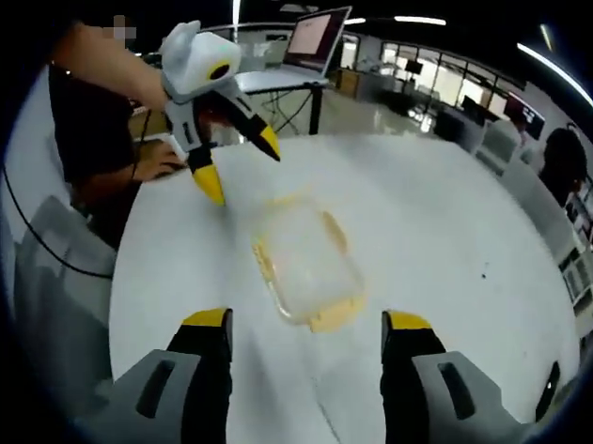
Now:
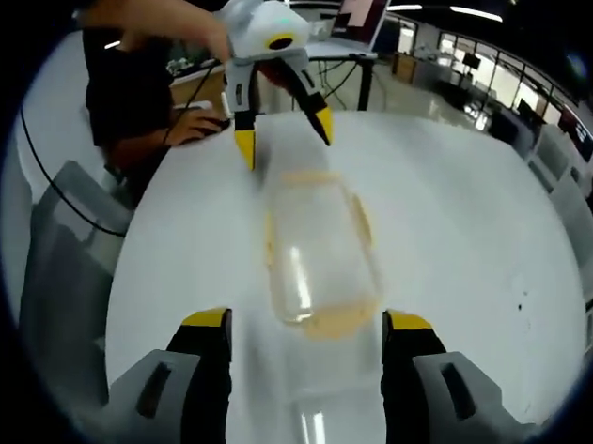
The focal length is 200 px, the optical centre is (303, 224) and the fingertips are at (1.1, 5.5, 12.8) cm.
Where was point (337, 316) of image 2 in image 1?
[332, 311]
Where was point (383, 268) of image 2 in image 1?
[362, 269]
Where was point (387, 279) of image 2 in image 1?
[367, 277]
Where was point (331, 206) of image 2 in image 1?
[306, 224]
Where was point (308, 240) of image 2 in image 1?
[293, 254]
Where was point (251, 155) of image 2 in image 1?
[217, 189]
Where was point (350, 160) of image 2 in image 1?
[312, 182]
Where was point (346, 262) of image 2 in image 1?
[329, 267]
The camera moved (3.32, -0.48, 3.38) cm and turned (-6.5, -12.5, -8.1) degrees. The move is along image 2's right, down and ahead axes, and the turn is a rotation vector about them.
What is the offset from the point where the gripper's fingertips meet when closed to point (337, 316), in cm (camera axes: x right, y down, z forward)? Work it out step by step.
Same point in image 1: (332, 311)
Lens distortion: small
With the camera's turn undone = (332, 311) rotated by (6.5, 12.5, 8.1) degrees = (365, 295)
Parallax in x = 365 - 337 = 28 px
Pixels from centre = 365 - 303 = 62 px
Depth = (focal length × move right - pixels from centre × move ahead) / parallax = (200 × 3.32 - 62 × 3.38) / 28 = (664 - 209.56) / 28 = 454.44 / 28 = 16.2 cm
Right of the camera ≈ 3.0 cm
Down from the camera ≈ 8.2 cm
From the fingertips = (right, down, depth) - fingertips = (3.0, 8.2, 16.2) - (1.1, 5.5, 12.8) = (1.9, 2.7, 3.4) cm
Between the fingers? no
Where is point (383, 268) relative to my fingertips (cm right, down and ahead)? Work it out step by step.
Same point in image 1: (362, 269)
Lens distortion: too large to triangulate
Estimated depth ≈ 19.1 cm
Right of the camera ≈ 8.3 cm
Down from the camera ≈ 4.6 cm
From the fingertips = (right, down, depth) - fingertips = (8.3, 4.6, 19.1) - (1.1, 5.5, 12.8) = (7.2, -0.9, 6.3) cm
Between the fingers? no
